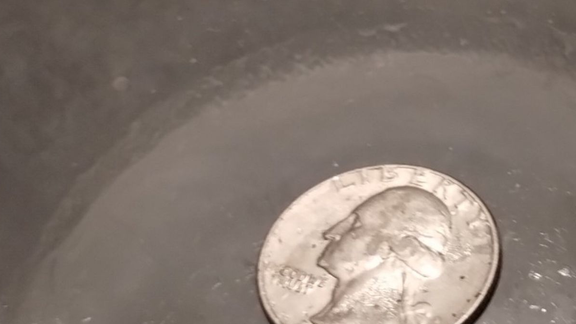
depth to the silver coin = 5.9in
